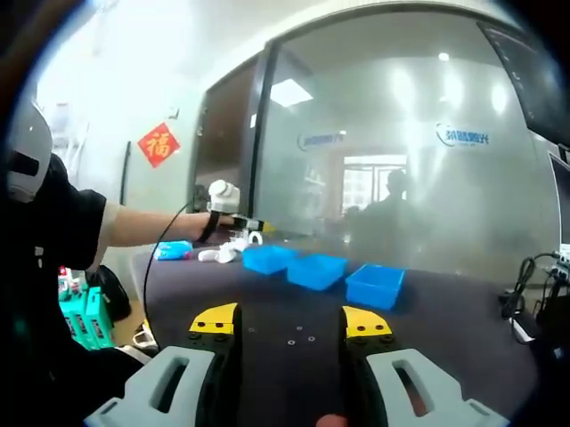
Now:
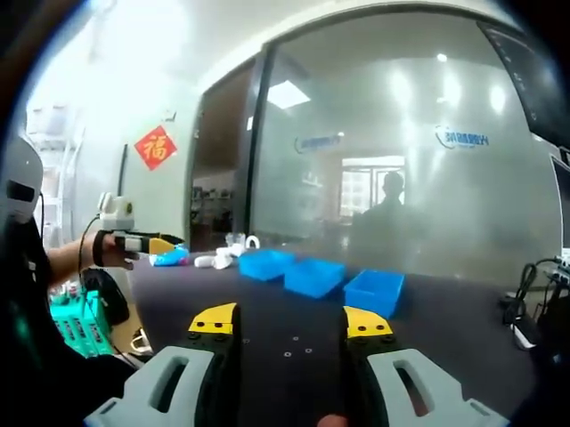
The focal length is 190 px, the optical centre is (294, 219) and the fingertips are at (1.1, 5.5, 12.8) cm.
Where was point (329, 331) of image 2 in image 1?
[332, 322]
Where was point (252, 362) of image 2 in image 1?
[256, 352]
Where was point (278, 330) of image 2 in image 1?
[280, 322]
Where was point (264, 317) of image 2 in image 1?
[268, 309]
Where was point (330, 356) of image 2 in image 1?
[331, 351]
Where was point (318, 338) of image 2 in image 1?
[320, 329]
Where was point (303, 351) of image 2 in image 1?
[306, 340]
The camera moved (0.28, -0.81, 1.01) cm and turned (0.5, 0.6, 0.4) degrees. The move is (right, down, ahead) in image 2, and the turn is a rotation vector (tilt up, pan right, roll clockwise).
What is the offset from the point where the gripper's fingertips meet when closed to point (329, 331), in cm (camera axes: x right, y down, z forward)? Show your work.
In image 1: (332, 322)
Lens distortion: too large to triangulate
Estimated depth ≈ 29.0 cm
Right of the camera ≈ 6.3 cm
Down from the camera ≈ 19.8 cm
From the fingertips = (right, down, depth) − fingertips = (6.3, 19.8, 29.0) − (1.1, 5.5, 12.8) = (5.2, 14.3, 16.2) cm
Is that point where the fingertips would close? no
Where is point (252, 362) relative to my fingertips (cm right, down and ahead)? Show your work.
In image 1: (256, 352)
Lens distortion: too large to triangulate
Estimated depth ≈ 20.1 cm
Right of the camera ≈ -5.8 cm
Down from the camera ≈ 19.6 cm
From the fingertips = (right, down, depth) − fingertips = (-5.8, 19.6, 20.1) − (1.1, 5.5, 12.8) = (-6.9, 14.1, 7.3) cm
Is that point where the fingertips would close? no
